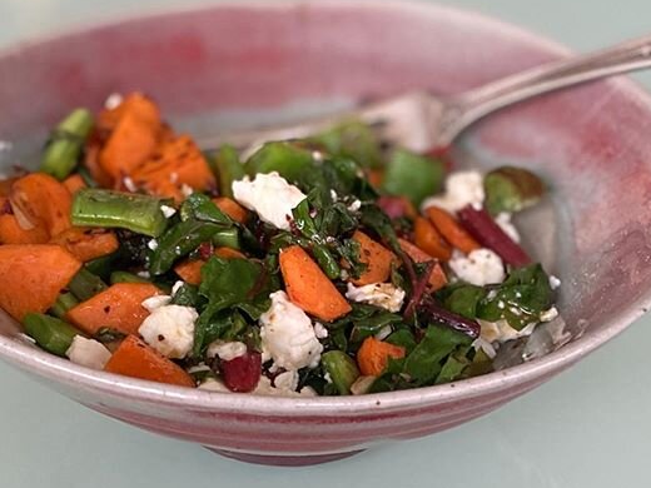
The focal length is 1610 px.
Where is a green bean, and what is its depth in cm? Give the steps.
Location: (118, 212)
Edge pixels: (73, 204), (165, 218)
Span in pixels = sqrt((165 - 73)**2 + (218 - 204)**2) = 93 px
Real span ~ 3.1 cm
Depth = focal length * real span / span in pixels = 1610 * 3.1 / 93 = 53.7 cm
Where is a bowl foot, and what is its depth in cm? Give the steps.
Location: (284, 458)
Edge pixels: (207, 448), (362, 452)
Span in pixels = sqrt((362 - 207)**2 + (452 - 448)**2) = 155 px
Real span ~ 4.9 cm
Depth = focal length * real span / span in pixels = 1610 * 4.9 / 155 = 50.9 cm
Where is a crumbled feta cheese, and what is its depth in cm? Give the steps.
Location: (268, 198)
Edge pixels: (233, 184), (294, 207)
Span in pixels = sqrt((294 - 233)**2 + (207 - 184)**2) = 65 px
Real span ~ 2.2 cm
Depth = focal length * real span / span in pixels = 1610 * 2.2 / 65 = 54.5 cm
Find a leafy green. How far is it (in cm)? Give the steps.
Location: (517, 298)
Edge pixels: (478, 318), (547, 282)
Span in pixels = sqrt((547 - 478)**2 + (318 - 282)**2) = 78 px
Real span ~ 2.6 cm
Depth = focal length * real span / span in pixels = 1610 * 2.6 / 78 = 53.7 cm
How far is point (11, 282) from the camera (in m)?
0.521
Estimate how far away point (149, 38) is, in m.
0.648
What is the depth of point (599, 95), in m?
0.607
